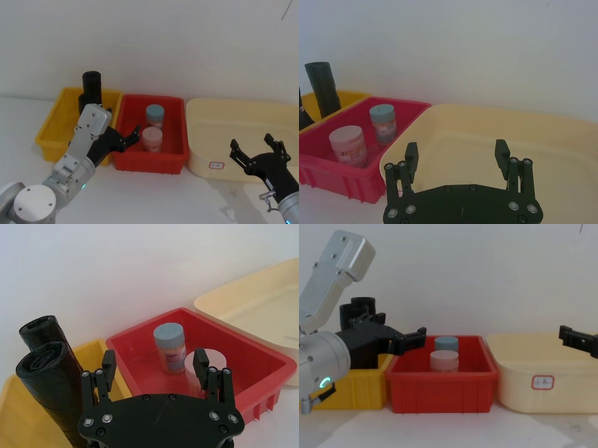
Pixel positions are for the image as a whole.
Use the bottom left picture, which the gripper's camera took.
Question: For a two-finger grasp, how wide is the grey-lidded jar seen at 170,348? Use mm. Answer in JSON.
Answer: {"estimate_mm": 46}

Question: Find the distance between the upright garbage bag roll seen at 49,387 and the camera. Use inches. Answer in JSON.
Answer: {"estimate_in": 5.9}

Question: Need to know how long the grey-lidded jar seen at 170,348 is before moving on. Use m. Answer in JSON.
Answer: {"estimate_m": 0.090}

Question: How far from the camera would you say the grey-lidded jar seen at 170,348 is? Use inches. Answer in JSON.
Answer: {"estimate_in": 11.6}

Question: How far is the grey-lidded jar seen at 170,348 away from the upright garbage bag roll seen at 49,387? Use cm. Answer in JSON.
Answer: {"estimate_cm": 18.7}

